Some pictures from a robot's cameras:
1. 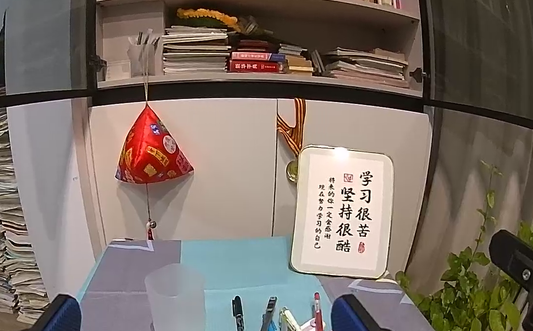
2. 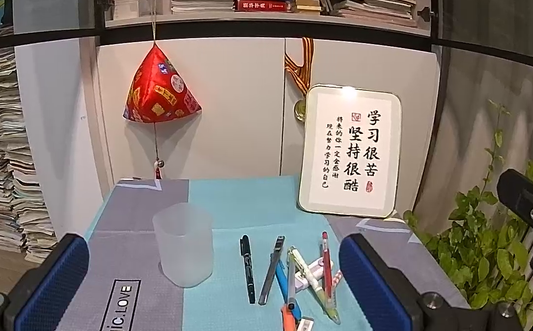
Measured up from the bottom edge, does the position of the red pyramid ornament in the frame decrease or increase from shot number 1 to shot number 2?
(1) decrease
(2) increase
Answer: 2
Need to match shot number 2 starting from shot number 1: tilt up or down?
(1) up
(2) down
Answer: 2
